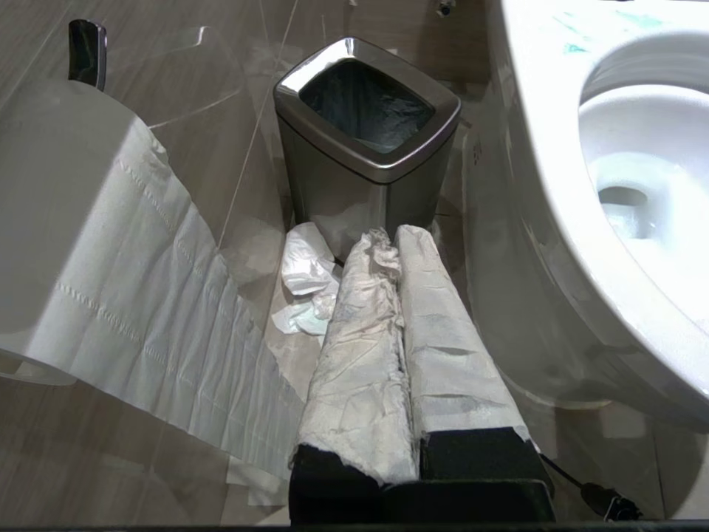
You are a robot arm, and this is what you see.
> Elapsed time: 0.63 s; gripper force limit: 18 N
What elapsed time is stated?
0.63 s
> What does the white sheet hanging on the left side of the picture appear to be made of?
It appears to be made of thin, perforated paper.
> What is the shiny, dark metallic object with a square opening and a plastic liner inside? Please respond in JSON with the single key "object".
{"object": "waste bin"}
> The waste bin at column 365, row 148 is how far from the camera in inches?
24 inches, roughly.
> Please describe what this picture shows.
The picture shows a restroom floor viewed from above, with a two-fingered gripper wrapped in worn, pale material pointing towards crumpled tissue beside a metallic bin, between a hanging length of toilet paper and a white toilet.
